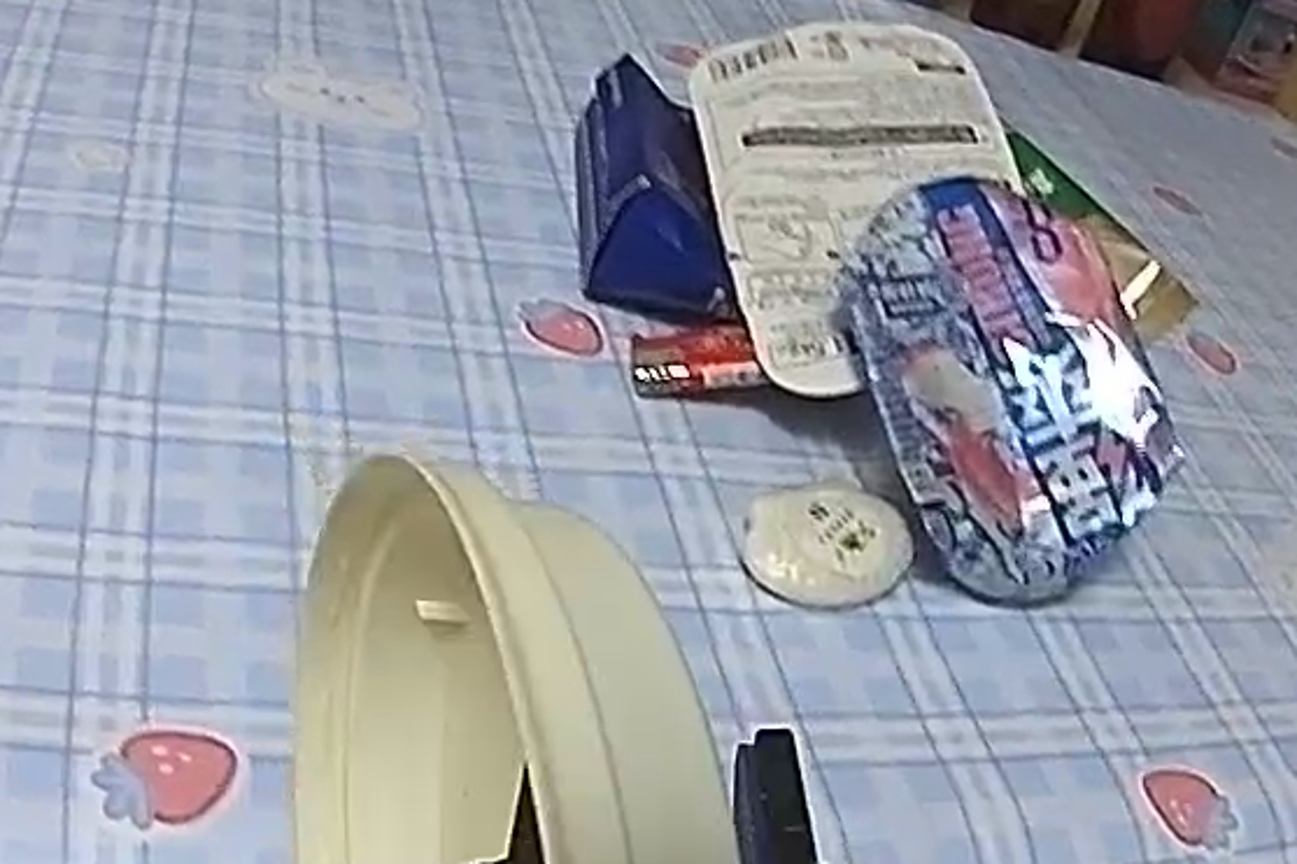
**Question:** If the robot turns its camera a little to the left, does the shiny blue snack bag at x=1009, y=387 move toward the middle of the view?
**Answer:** no

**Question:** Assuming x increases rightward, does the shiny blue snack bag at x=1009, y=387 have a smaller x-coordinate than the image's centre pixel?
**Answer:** no

